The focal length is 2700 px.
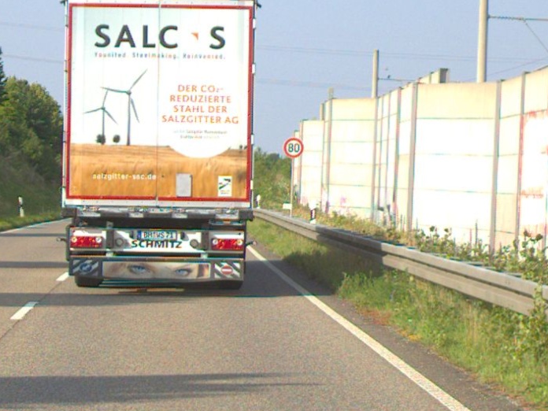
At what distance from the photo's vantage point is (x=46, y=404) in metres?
18.2

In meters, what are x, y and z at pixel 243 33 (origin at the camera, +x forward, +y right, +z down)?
(34.99, -0.40, -2.21)

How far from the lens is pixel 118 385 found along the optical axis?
19983mm

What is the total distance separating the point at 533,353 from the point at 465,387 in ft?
6.46

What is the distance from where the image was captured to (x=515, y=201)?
2890 inches

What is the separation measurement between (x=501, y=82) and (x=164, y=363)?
191 ft

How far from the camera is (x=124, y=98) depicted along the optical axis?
34948 millimetres

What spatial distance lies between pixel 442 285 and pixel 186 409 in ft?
52.4

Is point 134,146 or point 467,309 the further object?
point 134,146

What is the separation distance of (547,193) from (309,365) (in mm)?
44982

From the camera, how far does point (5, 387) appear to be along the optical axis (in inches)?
767

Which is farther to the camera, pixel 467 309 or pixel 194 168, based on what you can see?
pixel 194 168

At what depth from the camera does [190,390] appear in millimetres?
19650

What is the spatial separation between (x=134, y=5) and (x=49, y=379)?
14.9 meters

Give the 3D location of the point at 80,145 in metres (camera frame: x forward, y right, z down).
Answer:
(34.55, -2.48, -0.77)

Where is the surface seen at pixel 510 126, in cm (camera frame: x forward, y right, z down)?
(7404, 646, -215)

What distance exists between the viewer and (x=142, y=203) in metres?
34.9

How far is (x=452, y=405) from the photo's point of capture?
1872 cm

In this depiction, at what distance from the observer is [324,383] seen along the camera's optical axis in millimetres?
20531

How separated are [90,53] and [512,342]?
12094 mm
